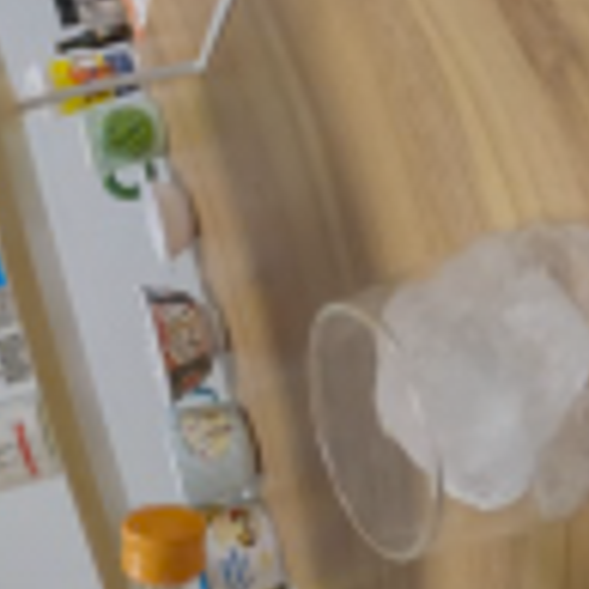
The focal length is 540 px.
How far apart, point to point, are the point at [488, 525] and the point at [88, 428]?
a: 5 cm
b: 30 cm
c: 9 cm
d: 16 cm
d
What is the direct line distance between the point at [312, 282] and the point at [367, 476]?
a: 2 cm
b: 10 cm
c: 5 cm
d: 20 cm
d
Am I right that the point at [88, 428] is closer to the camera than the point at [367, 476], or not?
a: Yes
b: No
b
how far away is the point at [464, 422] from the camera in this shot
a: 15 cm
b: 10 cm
b
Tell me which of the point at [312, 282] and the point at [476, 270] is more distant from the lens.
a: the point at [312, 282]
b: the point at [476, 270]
a
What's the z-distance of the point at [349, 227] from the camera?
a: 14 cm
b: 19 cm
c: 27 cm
c
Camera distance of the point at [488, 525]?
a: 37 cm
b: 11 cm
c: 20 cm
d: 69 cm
b
